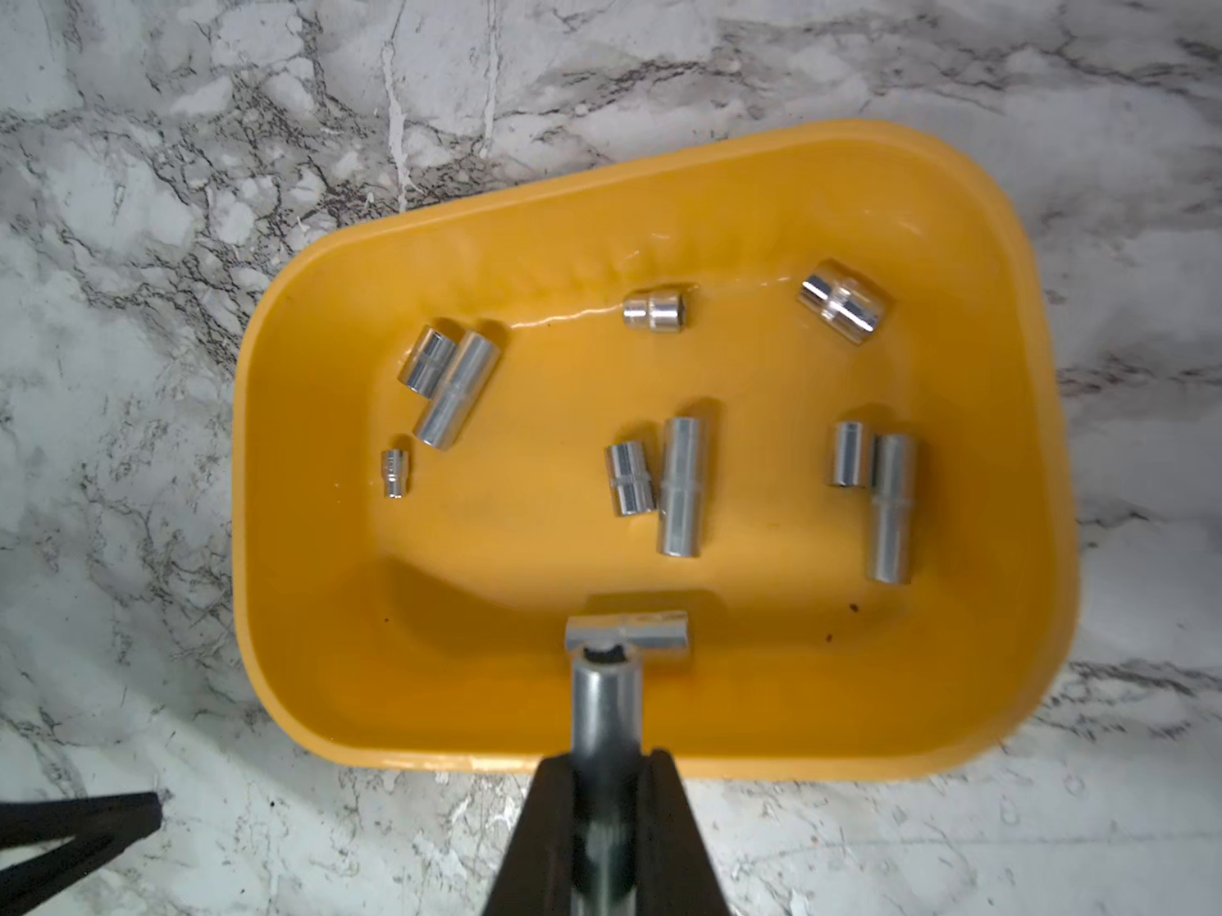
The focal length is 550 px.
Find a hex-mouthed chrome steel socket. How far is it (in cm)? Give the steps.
Position in the image: (477, 353)
Edge pixels: (428, 445), (485, 337)
Size in pixels = √((485 − 428)² + (445 − 337)²) = 122 px
Real size ≈ 4.7 cm
Distance from the camera = focal length × real size ÷ size in pixels = 550 × 4.7 ÷ 122 = 21.2 cm
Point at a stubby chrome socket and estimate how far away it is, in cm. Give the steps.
Position in the image: (838, 295)
Edge pixels: (809, 276), (878, 325)
Size in pixels = √((878 − 809)² + (325 − 276)²) = 85 px
Real size ≈ 2.9 cm
Distance from the camera = focal length × real size ÷ size in pixels = 550 × 2.9 ÷ 85 = 18.8 cm
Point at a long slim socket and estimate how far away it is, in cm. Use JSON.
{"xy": [685, 428], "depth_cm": 20.3}
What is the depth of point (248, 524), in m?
0.186
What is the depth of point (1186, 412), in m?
0.183
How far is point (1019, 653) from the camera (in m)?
0.138
